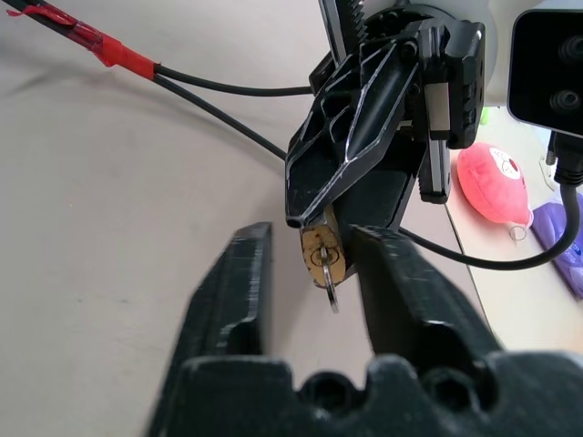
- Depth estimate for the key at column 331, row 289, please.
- 11.5 cm
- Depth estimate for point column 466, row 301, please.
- 6.9 cm
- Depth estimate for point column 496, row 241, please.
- 37.6 cm
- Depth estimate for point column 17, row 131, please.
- 16.7 cm
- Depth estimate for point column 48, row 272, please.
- 14.8 cm
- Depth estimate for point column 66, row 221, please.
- 16.0 cm
